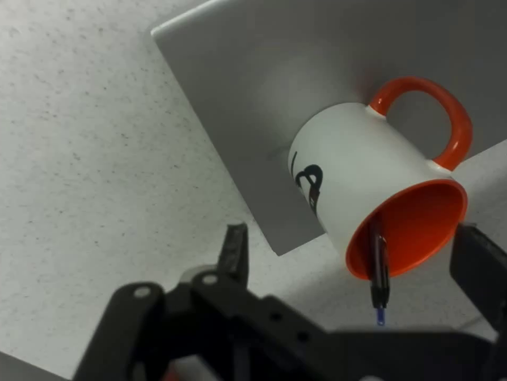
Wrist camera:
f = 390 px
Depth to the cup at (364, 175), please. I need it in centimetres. About 22.5 centimetres.
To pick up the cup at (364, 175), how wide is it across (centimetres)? About 11.4 centimetres.
